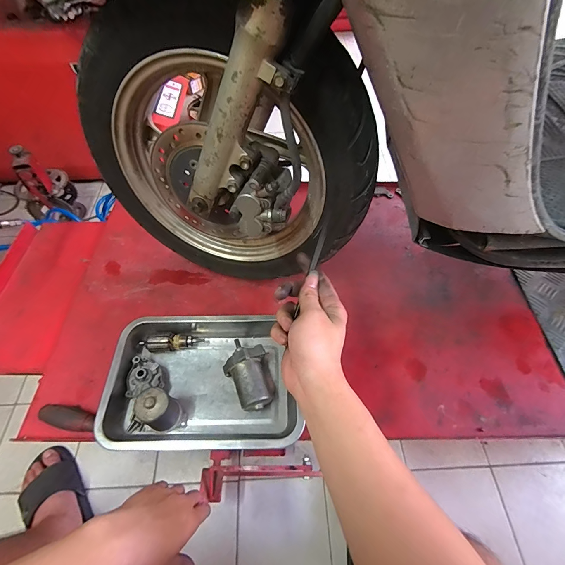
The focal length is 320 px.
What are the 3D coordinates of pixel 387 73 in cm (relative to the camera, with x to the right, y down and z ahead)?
(6.8, -13.5, 20.5)

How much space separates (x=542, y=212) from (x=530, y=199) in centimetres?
2.9

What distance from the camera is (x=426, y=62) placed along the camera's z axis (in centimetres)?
18.8

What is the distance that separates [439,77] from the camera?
192mm

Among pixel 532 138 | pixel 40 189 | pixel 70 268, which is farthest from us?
pixel 40 189

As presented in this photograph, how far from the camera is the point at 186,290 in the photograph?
2.119ft

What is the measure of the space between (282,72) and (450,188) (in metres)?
0.184

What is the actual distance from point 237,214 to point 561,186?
1.219ft

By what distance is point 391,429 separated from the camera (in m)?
0.484

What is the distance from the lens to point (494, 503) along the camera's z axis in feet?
2.298

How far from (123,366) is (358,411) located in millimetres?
415

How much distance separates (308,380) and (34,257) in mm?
722

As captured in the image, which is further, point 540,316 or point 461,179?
point 540,316

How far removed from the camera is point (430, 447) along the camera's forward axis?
0.756 meters

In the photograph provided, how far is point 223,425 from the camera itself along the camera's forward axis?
50.7 cm

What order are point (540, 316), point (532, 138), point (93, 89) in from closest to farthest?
point (532, 138), point (93, 89), point (540, 316)

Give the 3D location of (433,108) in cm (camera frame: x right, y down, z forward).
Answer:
(10.1, -11.6, 21.1)

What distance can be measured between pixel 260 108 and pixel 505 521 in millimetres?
953

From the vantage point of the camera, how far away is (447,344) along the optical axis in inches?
22.66

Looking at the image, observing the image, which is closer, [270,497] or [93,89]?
[93,89]

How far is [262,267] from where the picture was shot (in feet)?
1.973

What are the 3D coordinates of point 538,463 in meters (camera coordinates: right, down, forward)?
(0.591, 0.417, 0.731)

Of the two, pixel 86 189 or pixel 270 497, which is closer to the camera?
pixel 270 497
